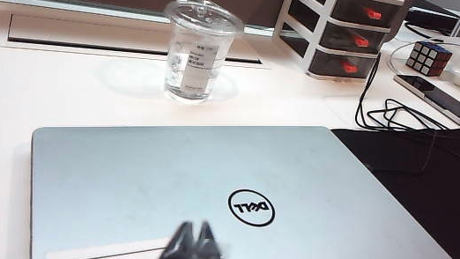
Suppose the image is rotated 180 degrees. Which of the laptop or the cup would end up nearer the bottom edge? the cup
Does nudging the cup toward the left edge of the picture mean closing in on the laptop sideways? no
In the horizontal range covered by the laptop and the cup, is the cup at the left or right end? left
If a scanner read this picture from top to bottom, which of the laptop or the cup would get scanned last? the laptop
